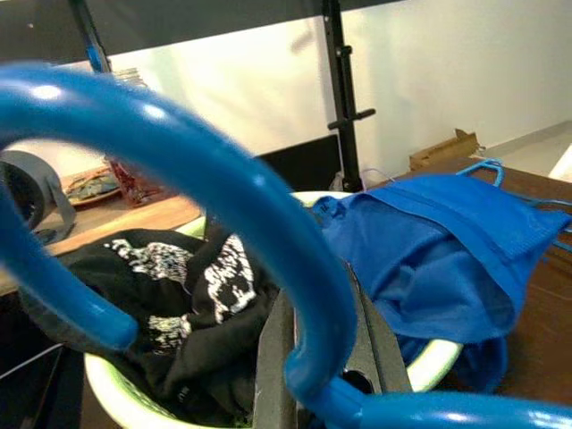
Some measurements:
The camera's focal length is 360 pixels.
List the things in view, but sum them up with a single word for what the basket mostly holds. Fabric
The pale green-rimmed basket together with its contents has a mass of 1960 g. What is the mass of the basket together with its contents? The basket and its contents have a mass of 1960 g.
Say which is nearer to the lens: the surface at (187, 273) or the surface at (291, 222). Tell me briefly. The surface at (291, 222) is the nearer one.
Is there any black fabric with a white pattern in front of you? Yes, there is.
Who is nearer to the camera, the surface at (394, 231) or the surface at (379, 331)? Tell me briefly. the surface at (379, 331)
Is the hook at pixel (223, 169) set back farther from the camera than the surface at (151, 298)? True or false? False.
Could you tell me how far apart the hook at pixel (223, 169) and the surface at (394, 231) really are? [centimetres] Tell me briefly. I get 24.1 cm.
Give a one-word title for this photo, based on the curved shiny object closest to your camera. Hook
